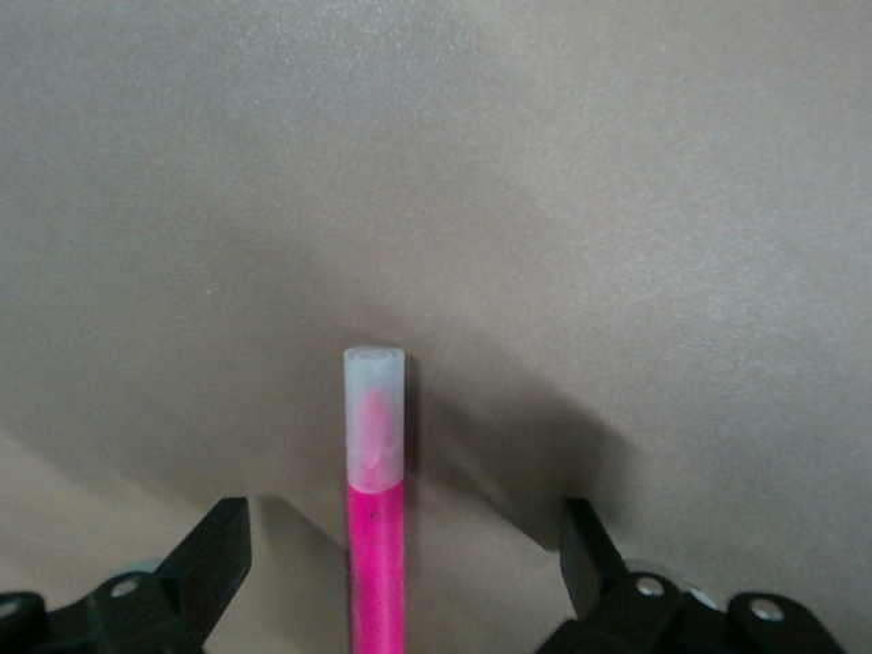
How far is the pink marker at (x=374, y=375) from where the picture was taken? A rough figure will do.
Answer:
135 mm
